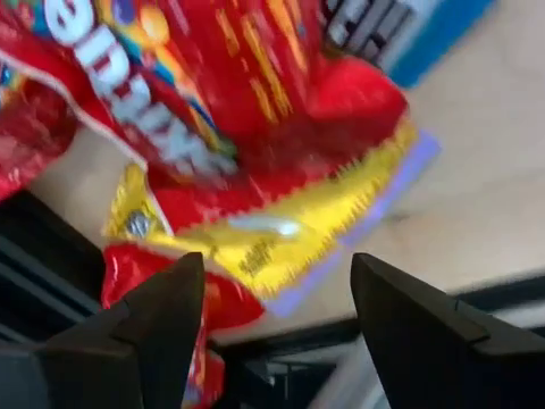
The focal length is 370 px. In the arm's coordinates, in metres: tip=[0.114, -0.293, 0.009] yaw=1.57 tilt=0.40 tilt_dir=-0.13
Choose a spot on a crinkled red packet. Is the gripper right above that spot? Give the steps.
Crinkled red packet: at (232, 310)
Where the gripper would land: (282, 240)
Offset right in the picture ≈ -0.017 m
Offset up in the picture ≈ -0.040 m
Picture right, in the arm's axes = (cos(yaw), sin(yaw)) = (cos(1.57), sin(1.57)) = (0.001, 1.000)
Picture up, in the arm's axes = (-sin(yaw), cos(yaw)) = (-1.000, 0.001)
Move = offset right × picture right + offset up × picture up = -0.017 × (0.001, 1.000) + (-0.040) × (-1.000, 0.001) = (0.040, -0.017) m
Target = tip + move = (0.114, -0.293) + (0.040, -0.017) = (0.154, -0.310) m
Distance to move = √(0.040² + (-0.017)²) = 0.043 m
Lined up (within 0.02 m)? 0.043 ≥ 0.02, so no
